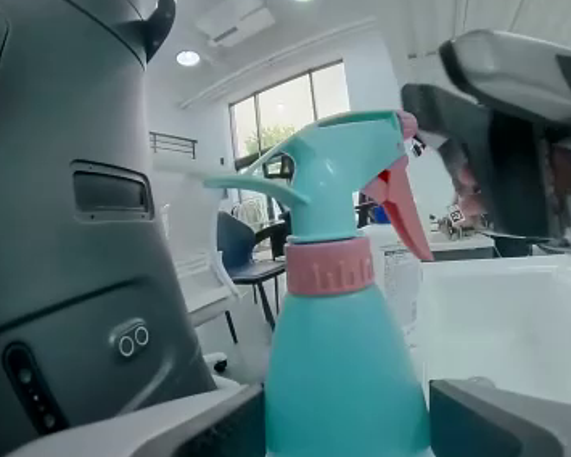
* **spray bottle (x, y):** (336, 390)
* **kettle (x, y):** not visible
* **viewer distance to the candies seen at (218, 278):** not in view
